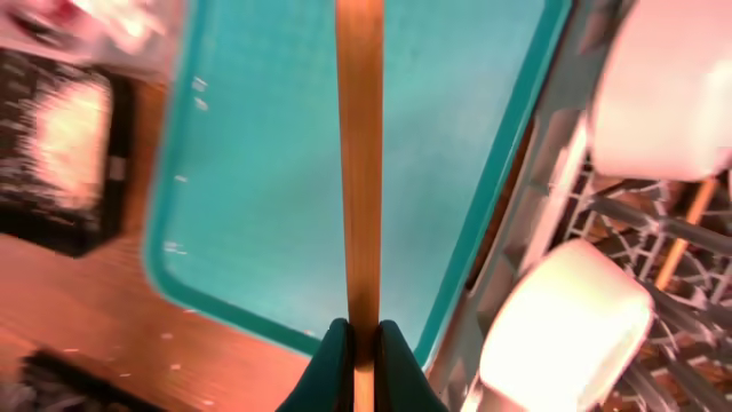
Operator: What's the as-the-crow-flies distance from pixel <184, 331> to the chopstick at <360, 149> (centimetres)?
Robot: Roughly 41.0 centimetres
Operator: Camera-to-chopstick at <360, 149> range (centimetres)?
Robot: Roughly 7.0 centimetres
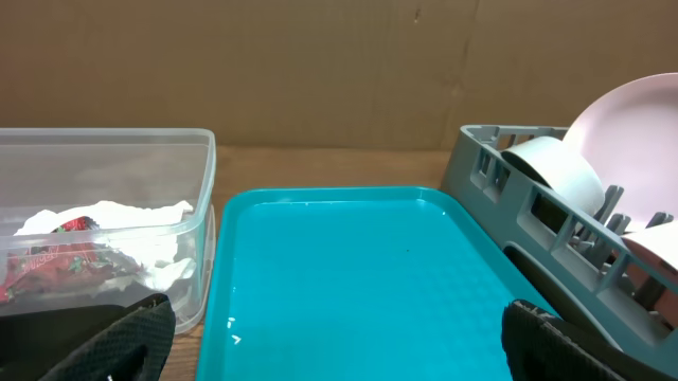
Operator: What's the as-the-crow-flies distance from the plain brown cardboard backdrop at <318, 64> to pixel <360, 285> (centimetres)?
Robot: Roughly 37.2 centimetres
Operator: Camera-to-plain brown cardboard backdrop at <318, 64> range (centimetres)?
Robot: Roughly 55.0 centimetres
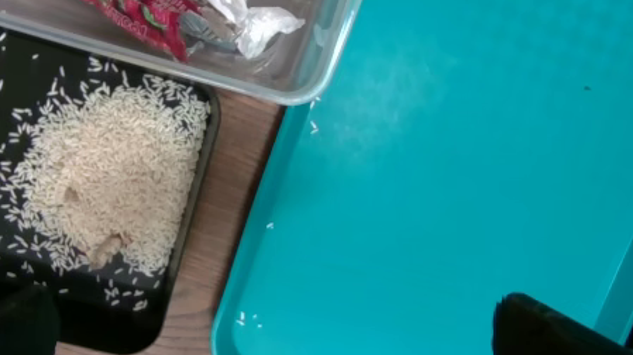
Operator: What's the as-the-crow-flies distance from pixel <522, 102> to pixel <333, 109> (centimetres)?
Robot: Roughly 13.8 centimetres
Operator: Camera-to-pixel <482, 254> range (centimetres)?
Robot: Roughly 35.8 centimetres
